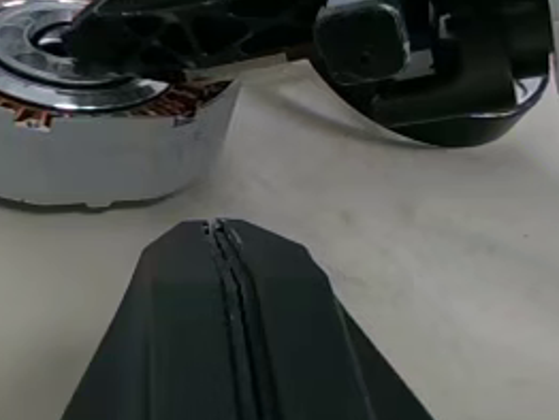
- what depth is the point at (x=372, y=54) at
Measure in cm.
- 12.6 cm
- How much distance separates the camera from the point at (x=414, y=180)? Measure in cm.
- 24.7 cm
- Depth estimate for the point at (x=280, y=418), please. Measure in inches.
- 2.6 in
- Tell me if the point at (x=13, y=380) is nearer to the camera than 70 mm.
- no
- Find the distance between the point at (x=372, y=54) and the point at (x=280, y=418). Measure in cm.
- 7.4 cm
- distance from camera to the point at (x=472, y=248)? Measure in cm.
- 22.8 cm
